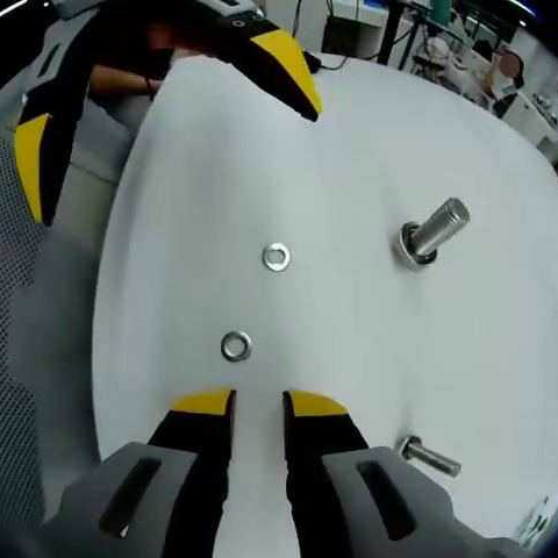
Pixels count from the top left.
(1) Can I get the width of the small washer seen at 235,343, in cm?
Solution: 1.9
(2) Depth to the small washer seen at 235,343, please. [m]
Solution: 0.151
